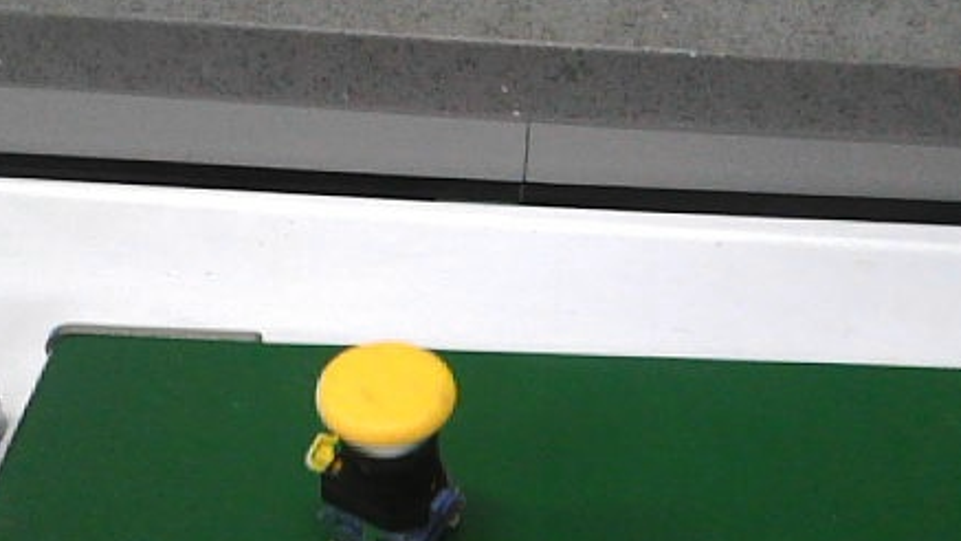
is the yellow button at pixel (385, 394) thinner than 1.7 centimetres across
True or false?

false

